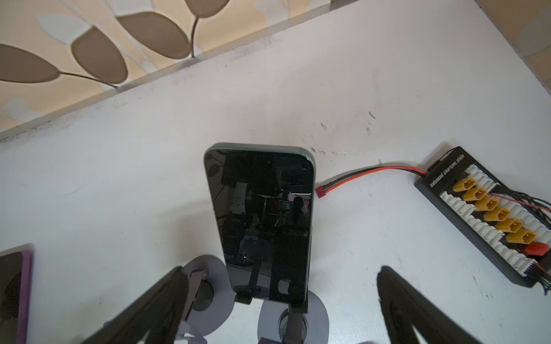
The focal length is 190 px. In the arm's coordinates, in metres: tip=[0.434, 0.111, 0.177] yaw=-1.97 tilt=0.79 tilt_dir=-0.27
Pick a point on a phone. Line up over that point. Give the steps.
Phone: pixel (262, 208)
Going straight down, the gripper lands at: (291, 261)
Offset right in the image ≈ -0.018 m
Offset up in the image ≈ 0.035 m
Image right, in the arm's axes = (cos(yaw), sin(yaw)) = (cos(-1.97), sin(-1.97)) = (-0.389, -0.921)
Image up, in the arm's axes = (-sin(yaw), cos(yaw)) = (0.921, -0.389)
Move = offset right · image right + offset up · image up = -0.018 · (-0.389, -0.921) + 0.035 · (0.921, -0.389) = (0.039, 0.003) m
Target = tip + move = (0.434, 0.111) + (0.039, 0.003) = (0.473, 0.114) m
Distance to move = √(0.039² + 0.003²) = 0.039 m
Lined up already (within 0.02 m)? 0.039 ≥ 0.02, so no
